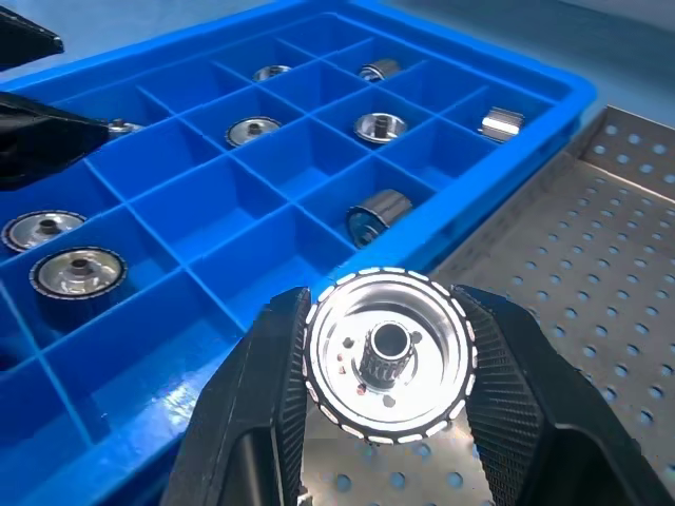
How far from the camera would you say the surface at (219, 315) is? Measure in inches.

approx. 6.9in

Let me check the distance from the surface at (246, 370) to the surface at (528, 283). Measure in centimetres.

approx. 20.0cm

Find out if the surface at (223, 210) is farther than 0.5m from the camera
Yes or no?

no

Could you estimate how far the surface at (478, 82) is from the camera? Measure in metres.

approx. 0.305m

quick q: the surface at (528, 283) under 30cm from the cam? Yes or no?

yes

